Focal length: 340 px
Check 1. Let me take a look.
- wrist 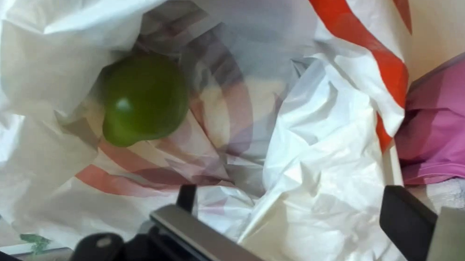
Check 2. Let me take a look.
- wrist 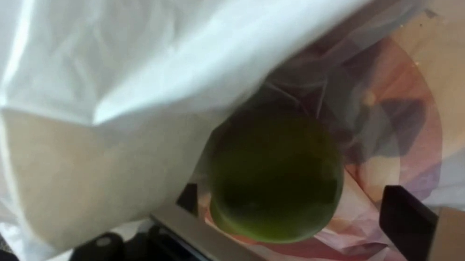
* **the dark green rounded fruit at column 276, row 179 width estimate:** 6.1cm
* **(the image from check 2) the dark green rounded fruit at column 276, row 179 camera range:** 14.4cm
